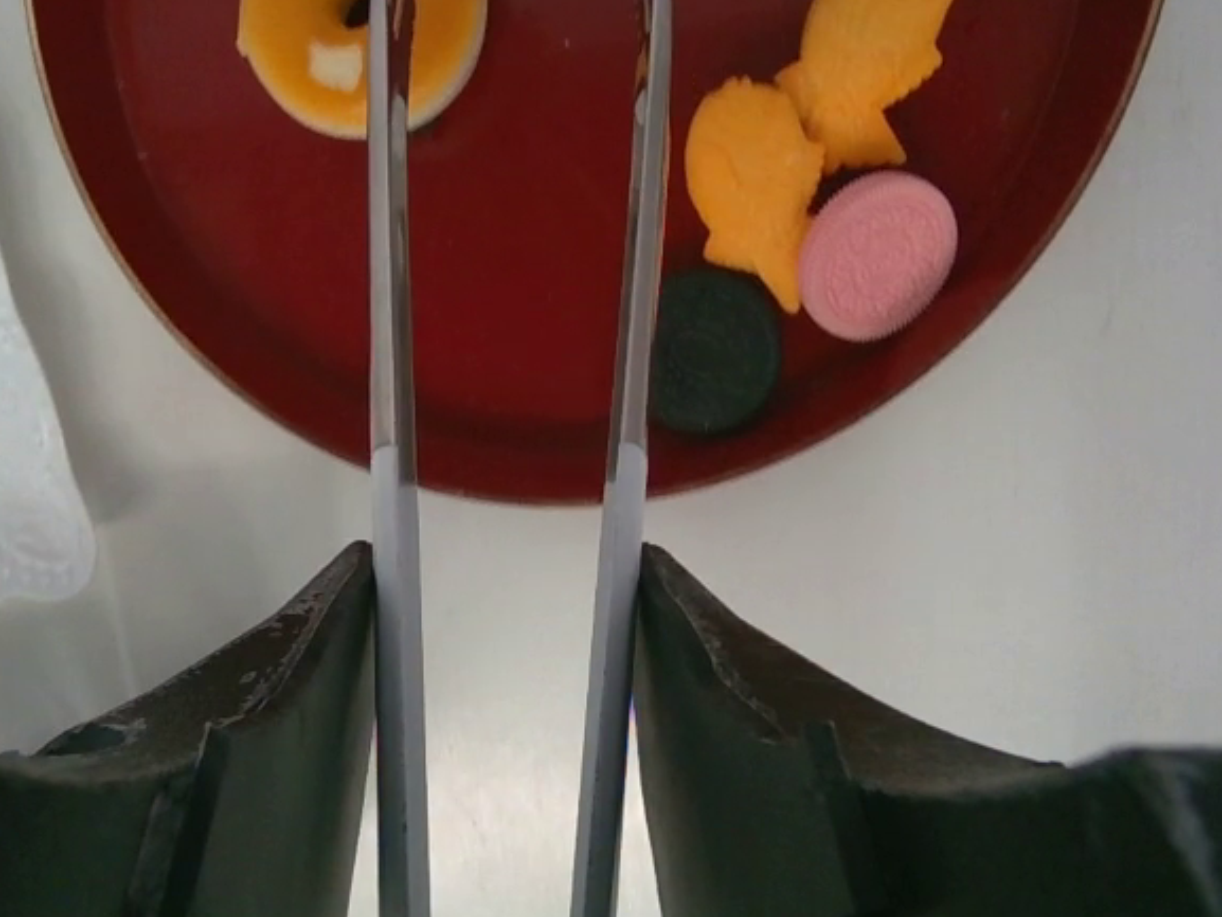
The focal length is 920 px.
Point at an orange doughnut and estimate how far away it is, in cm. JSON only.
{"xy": [301, 22], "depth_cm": 24.3}
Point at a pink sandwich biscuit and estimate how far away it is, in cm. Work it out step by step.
Location: (882, 242)
Edge pixels: (812, 319), (940, 191)
Apparent size = sqrt((940 - 812)**2 + (319 - 191)**2) = 181 px
Actual size ~ 4.6 cm
Distance from the camera = focal length * actual size / apparent size = 920 * 4.6 / 181 = 23.4 cm
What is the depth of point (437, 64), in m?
0.240
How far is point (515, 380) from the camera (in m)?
0.283
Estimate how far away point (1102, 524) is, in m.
0.265
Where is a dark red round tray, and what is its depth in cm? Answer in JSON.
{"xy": [227, 195], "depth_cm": 28.8}
